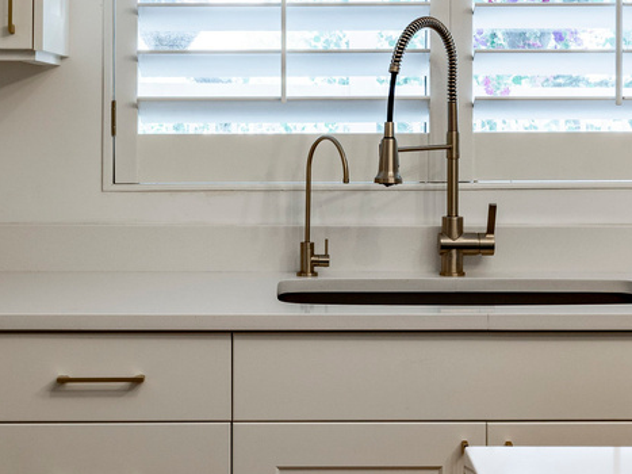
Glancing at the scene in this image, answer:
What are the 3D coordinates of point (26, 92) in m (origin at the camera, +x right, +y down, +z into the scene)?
(-0.64, -0.32, 2.34)

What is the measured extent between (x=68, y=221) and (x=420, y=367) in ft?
3.21

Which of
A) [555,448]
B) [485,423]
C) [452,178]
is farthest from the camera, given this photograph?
[452,178]

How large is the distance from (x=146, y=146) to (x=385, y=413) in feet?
2.99

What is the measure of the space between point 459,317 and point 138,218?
90cm

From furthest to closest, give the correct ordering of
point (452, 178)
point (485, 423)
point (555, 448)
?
point (452, 178)
point (485, 423)
point (555, 448)

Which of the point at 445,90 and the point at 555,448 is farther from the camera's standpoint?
the point at 445,90

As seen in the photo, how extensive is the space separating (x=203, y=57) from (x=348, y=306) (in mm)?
741

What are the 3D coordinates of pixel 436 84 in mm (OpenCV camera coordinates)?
(267, -338, 2304)

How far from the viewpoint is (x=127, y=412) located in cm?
175

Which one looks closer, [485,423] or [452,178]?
[485,423]

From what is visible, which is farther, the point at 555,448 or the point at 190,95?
the point at 190,95

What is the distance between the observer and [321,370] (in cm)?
174

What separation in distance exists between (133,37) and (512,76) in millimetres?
842

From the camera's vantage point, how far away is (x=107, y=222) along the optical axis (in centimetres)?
235

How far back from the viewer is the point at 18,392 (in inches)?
69.1

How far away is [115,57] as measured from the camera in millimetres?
2327

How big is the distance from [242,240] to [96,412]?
0.66 metres

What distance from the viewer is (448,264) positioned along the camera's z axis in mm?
2222

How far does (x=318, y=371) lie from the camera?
1.74 metres

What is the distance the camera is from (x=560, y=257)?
2299 millimetres

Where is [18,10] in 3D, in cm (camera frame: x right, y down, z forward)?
(-57, -43, 202)

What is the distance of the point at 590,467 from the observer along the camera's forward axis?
915mm
